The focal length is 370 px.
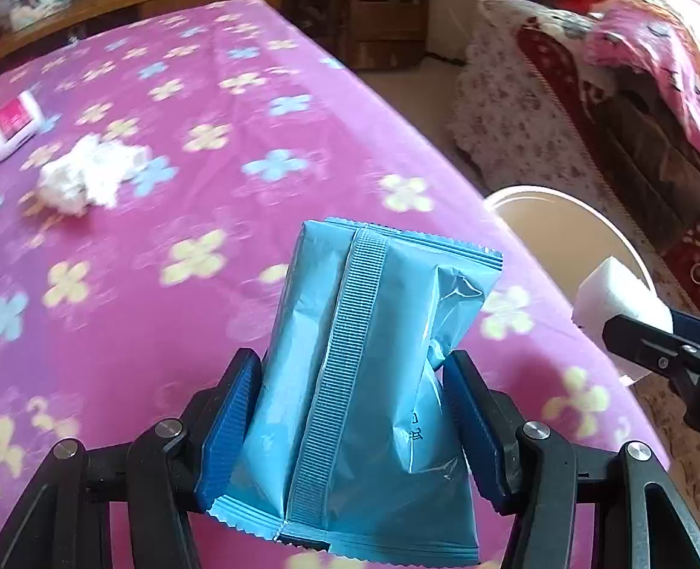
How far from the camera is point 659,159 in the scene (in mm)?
437

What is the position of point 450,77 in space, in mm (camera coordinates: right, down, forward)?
(433, -879, 1370)

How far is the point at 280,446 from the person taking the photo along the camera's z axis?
95 millimetres

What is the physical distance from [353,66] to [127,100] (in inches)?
46.34

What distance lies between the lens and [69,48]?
41.6 cm

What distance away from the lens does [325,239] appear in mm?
124

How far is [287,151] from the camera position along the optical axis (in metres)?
0.270

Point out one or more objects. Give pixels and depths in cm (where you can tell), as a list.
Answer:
- pink flowered table (235, 128): 28.2 cm
- red label (14, 115)
- pink blanket (688, 73)
- crumpled white tissue (85, 172): 19.9 cm
- blue plastic wrapper (374, 392): 10.0 cm

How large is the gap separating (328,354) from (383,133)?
0.244 metres

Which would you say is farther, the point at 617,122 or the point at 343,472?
the point at 617,122

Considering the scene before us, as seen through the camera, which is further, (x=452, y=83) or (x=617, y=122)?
(x=452, y=83)

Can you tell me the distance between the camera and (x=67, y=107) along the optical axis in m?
0.297

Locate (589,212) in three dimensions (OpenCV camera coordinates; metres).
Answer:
(0.318, -0.091, 0.411)

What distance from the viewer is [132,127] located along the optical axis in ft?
0.905

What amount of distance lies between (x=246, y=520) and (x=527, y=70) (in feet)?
2.889

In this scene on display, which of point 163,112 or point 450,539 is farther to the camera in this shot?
point 163,112

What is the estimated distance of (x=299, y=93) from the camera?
324mm

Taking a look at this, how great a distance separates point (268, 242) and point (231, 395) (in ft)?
0.462
